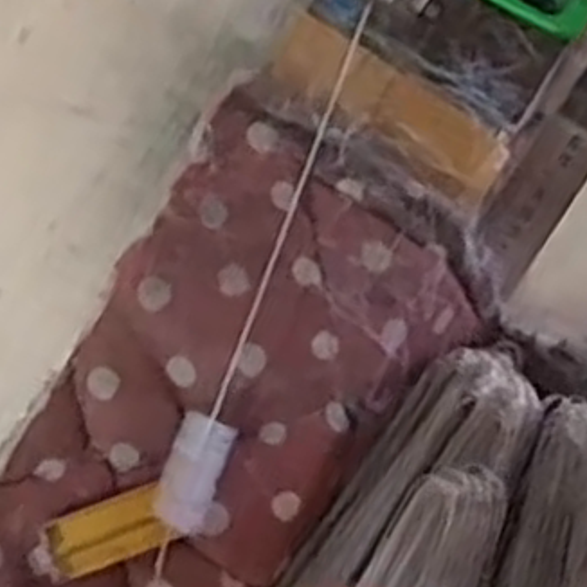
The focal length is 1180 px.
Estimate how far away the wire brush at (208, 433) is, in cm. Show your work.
Opposite edges: (363, 9), (172, 542)
Physical span across the view ≈ 21.6 cm
Span in the image = sqrt((363 - 172)^2 + (542 - 9)^2) = 566 px
Depth = focal length * physical span / span in the image = 1180 * 21.6 / 566 = 45.0 cm
